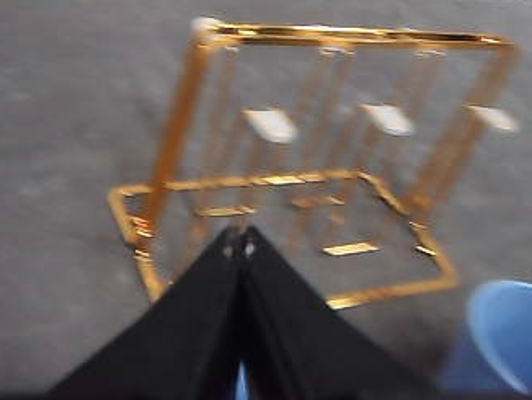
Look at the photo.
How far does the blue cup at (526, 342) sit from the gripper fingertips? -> 324 millimetres
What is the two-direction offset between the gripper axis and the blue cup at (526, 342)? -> 154 millimetres to the right, 189 millimetres down
